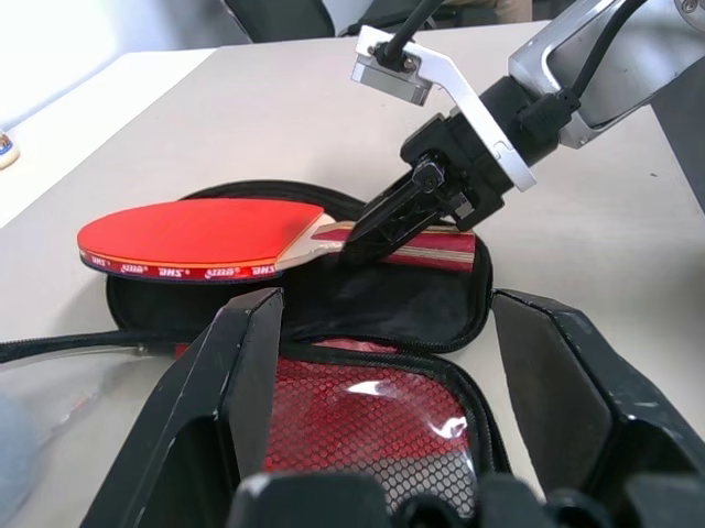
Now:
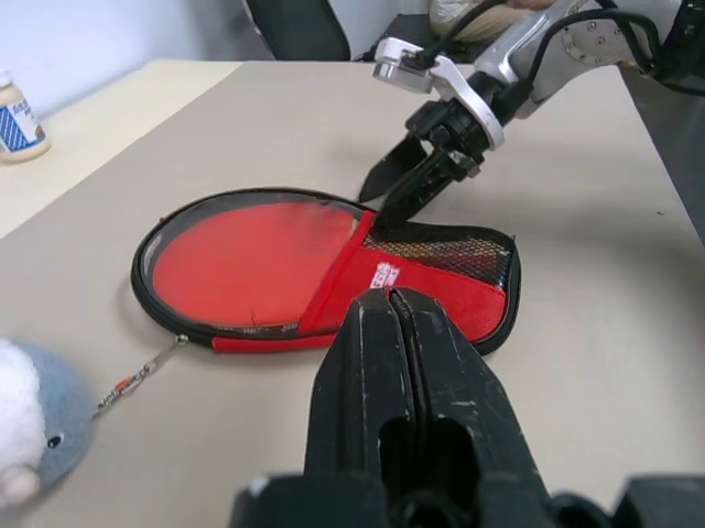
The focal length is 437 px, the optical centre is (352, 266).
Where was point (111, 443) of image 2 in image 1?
[64, 472]
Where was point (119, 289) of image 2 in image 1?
[81, 300]
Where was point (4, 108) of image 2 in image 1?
out of view
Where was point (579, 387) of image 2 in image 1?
hidden
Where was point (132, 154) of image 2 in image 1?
[101, 154]
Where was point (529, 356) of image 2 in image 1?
hidden
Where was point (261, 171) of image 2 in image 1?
[231, 160]
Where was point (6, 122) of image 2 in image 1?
out of view
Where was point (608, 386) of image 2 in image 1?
hidden
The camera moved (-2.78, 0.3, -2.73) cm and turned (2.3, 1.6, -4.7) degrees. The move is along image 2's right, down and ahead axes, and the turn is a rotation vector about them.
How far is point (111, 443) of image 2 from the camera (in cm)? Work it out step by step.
In image 1: (64, 472)
Lens distortion: small
With the camera's turn undone = (64, 472) rotated by (-2.3, -1.6, 4.7) degrees = (23, 472)
Parallax in x = 23 - 111 = -88 px
Pixels from centre = 23 - 352 = -329 px
Depth = (focal length * move right - pixels from centre * move ahead) / parallax = (437 * (-2.78) - (-329) * (-2.73)) / (-88) = (-1214.86 - 898.17) / (-88) = -2113.03 / (-88) = 24.0 cm
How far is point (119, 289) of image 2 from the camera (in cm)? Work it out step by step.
In image 1: (81, 300)
Lens distortion: small
With the camera's turn undone = (81, 300) rotated by (-2.3, -1.6, 4.7) degrees = (60, 295)
Parallax in x = 60 - 119 = -59 px
Pixels from centre = 60 - 352 = -292 px
Depth = (focal length * move right - pixels from centre * move ahead) / parallax = (437 * (-2.78) - (-292) * (-2.73)) / (-59) = (-1214.86 - 797.16) / (-59) = -2012.02 / (-59) = 34.1 cm
